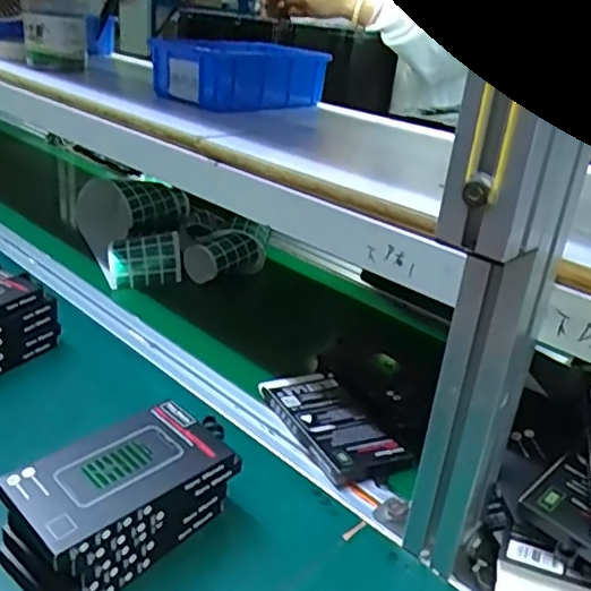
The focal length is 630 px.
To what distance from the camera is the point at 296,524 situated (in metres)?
0.473

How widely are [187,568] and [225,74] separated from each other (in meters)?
0.488

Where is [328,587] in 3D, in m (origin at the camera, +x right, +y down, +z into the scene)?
(0.023, 0.197, 0.426)

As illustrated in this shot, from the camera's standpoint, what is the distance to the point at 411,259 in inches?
17.43

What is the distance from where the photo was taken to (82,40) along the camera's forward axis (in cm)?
84.9

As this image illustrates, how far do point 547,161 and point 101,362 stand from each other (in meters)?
0.533

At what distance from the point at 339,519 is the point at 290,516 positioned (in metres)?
0.037

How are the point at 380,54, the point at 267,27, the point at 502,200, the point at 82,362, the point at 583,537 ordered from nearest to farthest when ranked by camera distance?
the point at 502,200 < the point at 583,537 < the point at 82,362 < the point at 267,27 < the point at 380,54

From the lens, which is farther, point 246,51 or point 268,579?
point 246,51

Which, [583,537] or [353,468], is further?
[353,468]

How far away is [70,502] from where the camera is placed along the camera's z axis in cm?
38.6

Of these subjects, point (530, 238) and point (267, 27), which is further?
point (267, 27)

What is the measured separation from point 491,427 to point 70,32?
728mm

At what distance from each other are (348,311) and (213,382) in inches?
8.31

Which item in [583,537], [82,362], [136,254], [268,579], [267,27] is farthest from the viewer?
[267,27]

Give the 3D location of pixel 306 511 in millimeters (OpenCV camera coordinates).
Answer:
(8, 166, 487)

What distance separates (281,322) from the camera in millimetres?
807

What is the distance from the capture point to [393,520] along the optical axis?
476mm

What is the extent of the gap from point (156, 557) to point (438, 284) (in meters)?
0.268

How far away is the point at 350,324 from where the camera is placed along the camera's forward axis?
767 mm

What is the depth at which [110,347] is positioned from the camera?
0.697m

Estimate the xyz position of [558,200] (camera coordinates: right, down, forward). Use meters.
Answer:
(0.138, -0.050, 0.331)

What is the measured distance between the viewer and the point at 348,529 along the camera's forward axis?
18.66 inches
